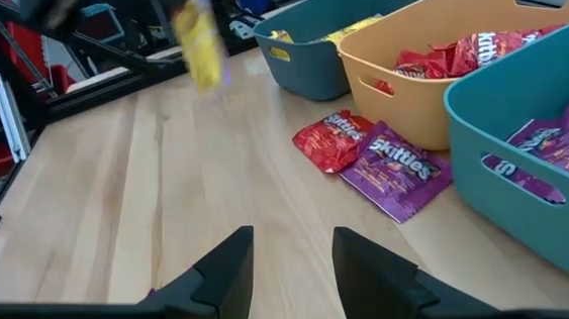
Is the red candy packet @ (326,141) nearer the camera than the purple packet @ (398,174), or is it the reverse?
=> The purple packet
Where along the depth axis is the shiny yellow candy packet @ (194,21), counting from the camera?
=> 0.254m
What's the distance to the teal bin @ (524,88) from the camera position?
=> 0.247m
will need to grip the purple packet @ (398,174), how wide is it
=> 0.078m
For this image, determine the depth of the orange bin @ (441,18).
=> 0.365m
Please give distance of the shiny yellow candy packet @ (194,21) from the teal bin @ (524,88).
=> 0.256m
